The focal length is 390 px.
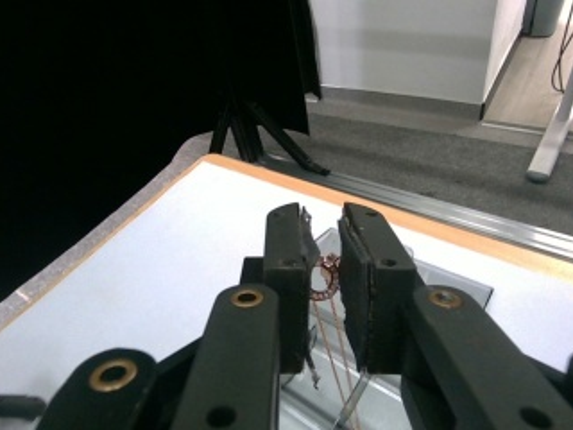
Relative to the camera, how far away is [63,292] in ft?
1.58

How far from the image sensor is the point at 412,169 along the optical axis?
4.776ft

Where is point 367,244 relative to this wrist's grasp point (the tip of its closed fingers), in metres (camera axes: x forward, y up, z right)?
(-0.028, 0.000, 0.008)

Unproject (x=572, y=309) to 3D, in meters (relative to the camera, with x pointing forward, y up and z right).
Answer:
(0.342, -0.084, 0.254)

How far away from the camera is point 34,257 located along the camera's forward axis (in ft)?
3.92

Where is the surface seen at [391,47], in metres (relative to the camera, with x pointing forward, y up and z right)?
(1.597, 0.691, 0.432)

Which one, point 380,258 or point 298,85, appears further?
point 298,85

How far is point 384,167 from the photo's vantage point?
1.49 meters

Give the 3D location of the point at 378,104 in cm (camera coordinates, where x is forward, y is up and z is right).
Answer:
(179.9, 51.1, 42.8)

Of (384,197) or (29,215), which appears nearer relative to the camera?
(29,215)

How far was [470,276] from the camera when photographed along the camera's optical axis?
0.38 metres

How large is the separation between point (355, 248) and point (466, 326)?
1.18 inches

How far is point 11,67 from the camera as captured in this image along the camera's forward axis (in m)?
0.97

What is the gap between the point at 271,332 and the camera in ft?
0.20

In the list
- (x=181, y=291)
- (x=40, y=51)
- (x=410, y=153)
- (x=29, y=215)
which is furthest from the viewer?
(x=410, y=153)

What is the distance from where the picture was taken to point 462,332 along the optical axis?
0.06m

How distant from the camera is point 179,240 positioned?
19.92 inches

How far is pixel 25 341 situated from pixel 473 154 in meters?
1.46

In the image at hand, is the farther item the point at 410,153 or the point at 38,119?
the point at 410,153

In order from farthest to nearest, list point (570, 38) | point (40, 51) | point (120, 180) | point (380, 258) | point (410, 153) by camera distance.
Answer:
1. point (570, 38)
2. point (410, 153)
3. point (120, 180)
4. point (40, 51)
5. point (380, 258)

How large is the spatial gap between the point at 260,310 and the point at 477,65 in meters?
1.67

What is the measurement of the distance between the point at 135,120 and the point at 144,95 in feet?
0.29

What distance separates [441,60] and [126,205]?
4.499 feet

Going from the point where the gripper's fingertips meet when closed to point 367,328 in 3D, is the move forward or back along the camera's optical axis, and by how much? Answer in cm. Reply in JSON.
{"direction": "back", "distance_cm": 3.3}

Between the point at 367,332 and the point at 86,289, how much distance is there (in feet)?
1.58

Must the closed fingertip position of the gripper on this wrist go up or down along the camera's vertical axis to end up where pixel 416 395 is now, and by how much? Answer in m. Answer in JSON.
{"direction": "down", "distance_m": 0.026}

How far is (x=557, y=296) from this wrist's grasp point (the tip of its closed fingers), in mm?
345
